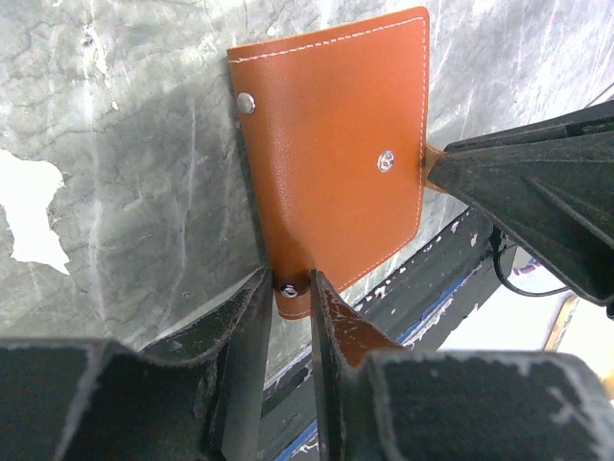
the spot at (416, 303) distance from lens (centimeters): 26.7
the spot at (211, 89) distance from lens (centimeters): 12.2
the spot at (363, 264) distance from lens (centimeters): 17.9
